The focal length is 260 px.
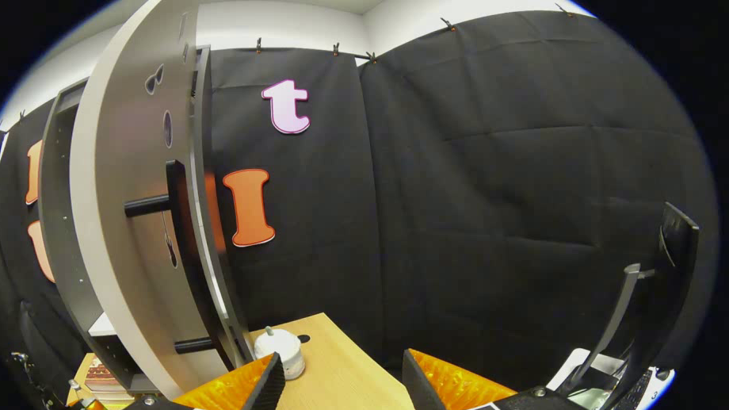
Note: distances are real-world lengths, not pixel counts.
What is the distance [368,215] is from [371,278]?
0.29 meters

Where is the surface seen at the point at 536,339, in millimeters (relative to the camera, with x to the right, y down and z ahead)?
(540, 423, 523)

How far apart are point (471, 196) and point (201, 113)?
2.311 ft

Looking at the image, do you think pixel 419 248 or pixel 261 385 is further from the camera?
pixel 419 248

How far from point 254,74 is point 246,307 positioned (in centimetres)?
93.9

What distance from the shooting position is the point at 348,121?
36.78 inches

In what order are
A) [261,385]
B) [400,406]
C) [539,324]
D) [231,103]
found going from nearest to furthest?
[261,385]
[400,406]
[539,324]
[231,103]

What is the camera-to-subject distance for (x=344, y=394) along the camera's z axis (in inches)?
18.30

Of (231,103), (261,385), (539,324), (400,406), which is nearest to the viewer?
(261,385)

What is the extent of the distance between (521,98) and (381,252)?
2.702ft

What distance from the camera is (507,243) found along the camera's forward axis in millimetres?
620

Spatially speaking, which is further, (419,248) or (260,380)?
(419,248)

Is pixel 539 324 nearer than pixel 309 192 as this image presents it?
Yes

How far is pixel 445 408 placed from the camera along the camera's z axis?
6.3cm

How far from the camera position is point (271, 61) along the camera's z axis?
2.531 ft

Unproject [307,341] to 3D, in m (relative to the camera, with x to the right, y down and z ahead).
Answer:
(-0.181, 0.498, 0.690)

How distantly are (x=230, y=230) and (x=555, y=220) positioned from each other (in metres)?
0.92

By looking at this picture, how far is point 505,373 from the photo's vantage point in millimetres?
576

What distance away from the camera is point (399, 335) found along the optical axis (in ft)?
3.15

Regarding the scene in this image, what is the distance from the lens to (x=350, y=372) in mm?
553

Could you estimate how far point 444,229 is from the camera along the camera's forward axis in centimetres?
78.4

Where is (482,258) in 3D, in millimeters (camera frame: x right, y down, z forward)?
(359, 166, 682)

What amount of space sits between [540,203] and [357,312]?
82.5cm
